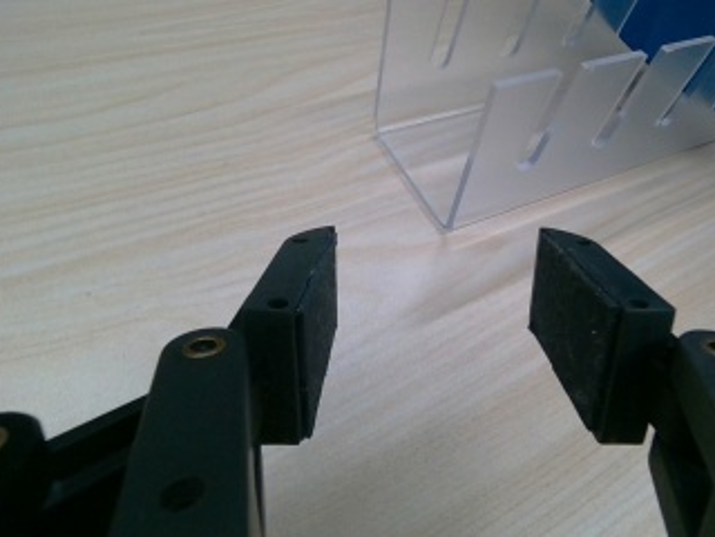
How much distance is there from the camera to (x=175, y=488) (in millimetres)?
52

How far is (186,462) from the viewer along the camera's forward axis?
2.16 inches

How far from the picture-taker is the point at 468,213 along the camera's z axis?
7.39 inches

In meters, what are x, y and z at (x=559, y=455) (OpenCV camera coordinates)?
(0.063, 0.058, 0.144)

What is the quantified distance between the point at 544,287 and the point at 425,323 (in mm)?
69

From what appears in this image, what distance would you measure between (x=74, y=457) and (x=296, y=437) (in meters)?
0.032

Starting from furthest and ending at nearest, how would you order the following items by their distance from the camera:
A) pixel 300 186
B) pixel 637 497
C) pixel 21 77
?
pixel 21 77
pixel 300 186
pixel 637 497

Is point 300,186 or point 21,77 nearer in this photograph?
point 300,186

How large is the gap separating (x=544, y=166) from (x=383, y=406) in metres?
0.110

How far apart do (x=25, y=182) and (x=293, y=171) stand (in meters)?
0.099

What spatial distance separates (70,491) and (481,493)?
108 mm

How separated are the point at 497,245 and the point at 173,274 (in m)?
0.122

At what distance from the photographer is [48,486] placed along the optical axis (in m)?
0.064

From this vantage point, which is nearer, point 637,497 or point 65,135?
point 637,497

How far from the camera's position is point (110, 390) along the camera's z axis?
148 millimetres

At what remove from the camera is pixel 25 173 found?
0.195 metres

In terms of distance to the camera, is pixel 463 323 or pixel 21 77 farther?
pixel 21 77

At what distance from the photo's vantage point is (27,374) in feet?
0.488

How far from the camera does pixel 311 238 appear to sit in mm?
107

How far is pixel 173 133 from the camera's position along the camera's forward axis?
8.48 inches

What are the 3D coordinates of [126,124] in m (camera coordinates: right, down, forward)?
(-0.098, -0.062, 0.216)

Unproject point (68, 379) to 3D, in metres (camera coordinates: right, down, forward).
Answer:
(-0.084, 0.032, 0.149)

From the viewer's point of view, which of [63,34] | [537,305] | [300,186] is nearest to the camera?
[537,305]
